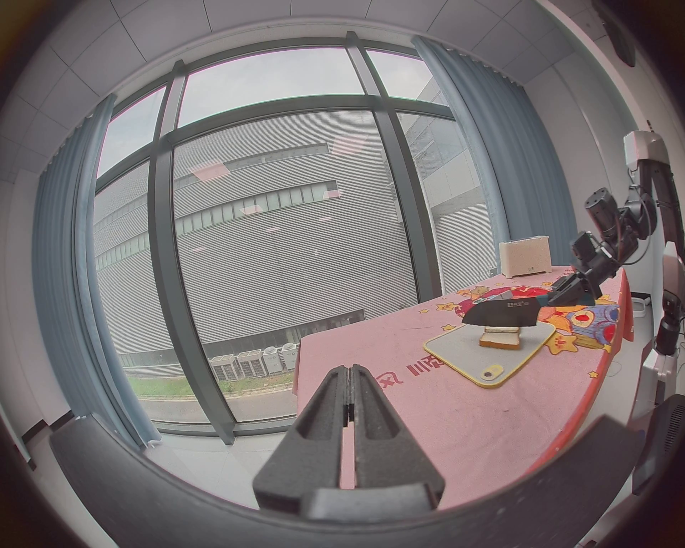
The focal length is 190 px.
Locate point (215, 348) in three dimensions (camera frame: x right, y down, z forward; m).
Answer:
(-0.756, 0.450, 0.942)

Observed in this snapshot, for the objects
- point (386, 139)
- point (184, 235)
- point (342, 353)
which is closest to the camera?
point (342, 353)

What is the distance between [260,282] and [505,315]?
103.1cm

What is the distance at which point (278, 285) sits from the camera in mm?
999

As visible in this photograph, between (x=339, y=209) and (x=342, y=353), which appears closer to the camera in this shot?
(x=342, y=353)

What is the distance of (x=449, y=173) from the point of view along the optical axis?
1133mm

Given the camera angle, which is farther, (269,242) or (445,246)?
(445,246)

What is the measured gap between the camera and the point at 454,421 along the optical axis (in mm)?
178

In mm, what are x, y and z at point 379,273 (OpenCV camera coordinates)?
(219, 2, 1100)

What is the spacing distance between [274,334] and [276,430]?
0.668m

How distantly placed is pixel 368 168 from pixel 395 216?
34.4cm

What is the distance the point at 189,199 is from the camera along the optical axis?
0.871 metres

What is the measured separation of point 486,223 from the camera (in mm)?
1192

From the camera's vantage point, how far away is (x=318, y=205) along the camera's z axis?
101.4 centimetres

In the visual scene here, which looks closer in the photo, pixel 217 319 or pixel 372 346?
pixel 372 346

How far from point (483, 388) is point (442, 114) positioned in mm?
1835

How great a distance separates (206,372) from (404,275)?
1.336 m

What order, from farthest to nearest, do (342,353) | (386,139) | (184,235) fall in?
1. (386,139)
2. (184,235)
3. (342,353)

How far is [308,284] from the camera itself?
1029 mm

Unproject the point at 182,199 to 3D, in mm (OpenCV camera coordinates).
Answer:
(-951, -439, 861)

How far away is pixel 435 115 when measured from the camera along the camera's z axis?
3.683 ft

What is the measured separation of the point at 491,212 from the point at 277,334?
1568 millimetres

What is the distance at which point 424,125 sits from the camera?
1111 millimetres
